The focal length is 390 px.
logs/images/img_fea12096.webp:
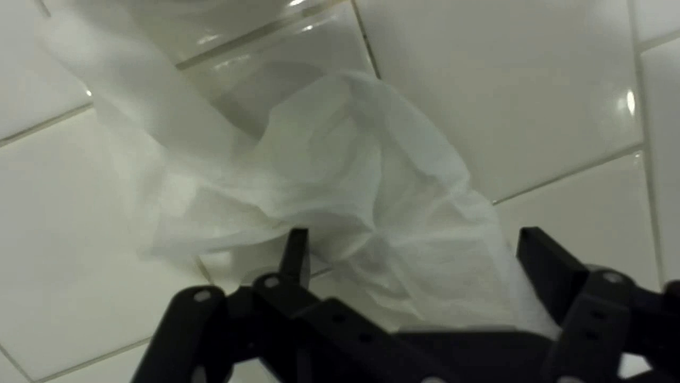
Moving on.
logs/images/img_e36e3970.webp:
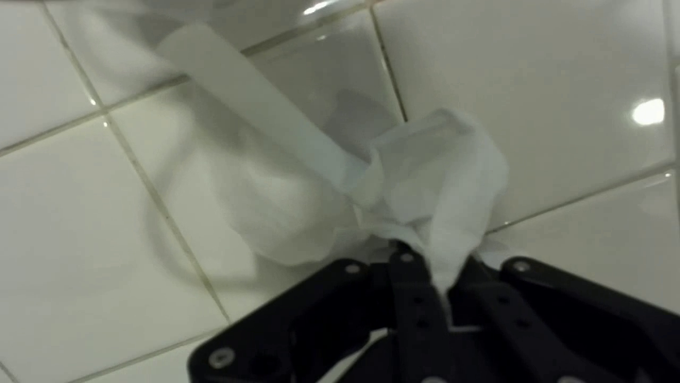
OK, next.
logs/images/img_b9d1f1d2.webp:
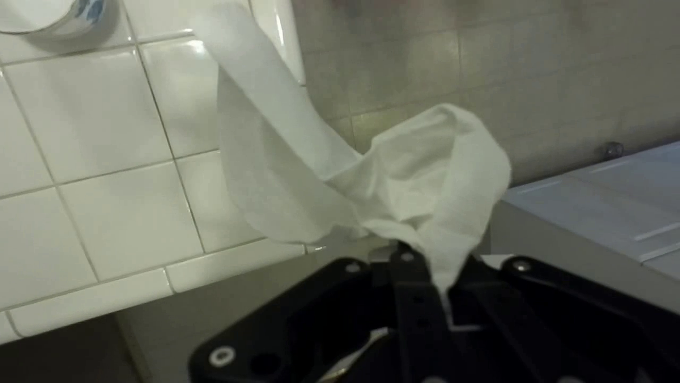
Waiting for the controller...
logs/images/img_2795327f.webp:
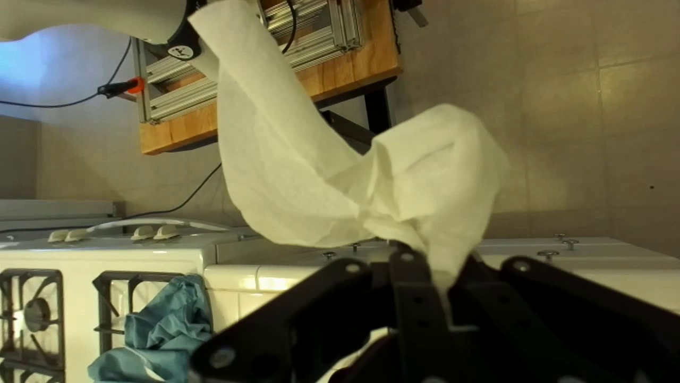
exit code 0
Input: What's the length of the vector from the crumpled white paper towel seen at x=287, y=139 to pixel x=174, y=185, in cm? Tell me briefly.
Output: About 221.9 centimetres.
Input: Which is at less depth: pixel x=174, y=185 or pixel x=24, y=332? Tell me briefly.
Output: Pixel x=24, y=332, it seems.
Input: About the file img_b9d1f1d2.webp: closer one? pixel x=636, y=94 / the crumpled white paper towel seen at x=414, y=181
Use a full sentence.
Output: The crumpled white paper towel seen at x=414, y=181 is nearer the lens.
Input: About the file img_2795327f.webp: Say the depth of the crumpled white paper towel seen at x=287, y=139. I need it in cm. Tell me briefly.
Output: About 15.4 centimetres.
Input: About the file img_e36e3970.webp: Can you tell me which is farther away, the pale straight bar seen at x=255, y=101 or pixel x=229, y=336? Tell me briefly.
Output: The pale straight bar seen at x=255, y=101.
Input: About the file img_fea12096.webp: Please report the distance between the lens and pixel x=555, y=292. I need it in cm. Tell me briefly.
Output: Pixel x=555, y=292 sits about 13.3 centimetres away.
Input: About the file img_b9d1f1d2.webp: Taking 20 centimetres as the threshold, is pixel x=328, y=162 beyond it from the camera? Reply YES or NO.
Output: NO
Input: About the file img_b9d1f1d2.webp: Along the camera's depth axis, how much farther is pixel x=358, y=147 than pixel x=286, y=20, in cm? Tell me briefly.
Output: It's 110.4 centimetres deeper.
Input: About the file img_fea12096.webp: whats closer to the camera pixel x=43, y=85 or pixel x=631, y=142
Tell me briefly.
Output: Pretty sure it's pixel x=43, y=85.
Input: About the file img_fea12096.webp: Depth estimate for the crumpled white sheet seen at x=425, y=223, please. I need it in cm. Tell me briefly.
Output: Looks like 17.1 centimetres.
